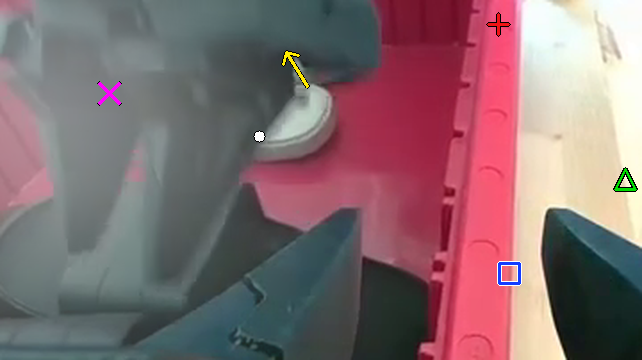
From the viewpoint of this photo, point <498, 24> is 26.5 cm away.
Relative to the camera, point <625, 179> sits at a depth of 45.1 cm.
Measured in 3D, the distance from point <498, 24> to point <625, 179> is 25.9 cm.
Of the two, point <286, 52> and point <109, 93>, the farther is point <109, 93>.
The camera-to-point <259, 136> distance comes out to 21.6 cm.
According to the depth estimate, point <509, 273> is 16.6 cm from the camera.
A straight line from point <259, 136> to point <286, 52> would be 5.4 cm long.
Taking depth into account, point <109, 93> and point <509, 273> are 17.9 cm apart.
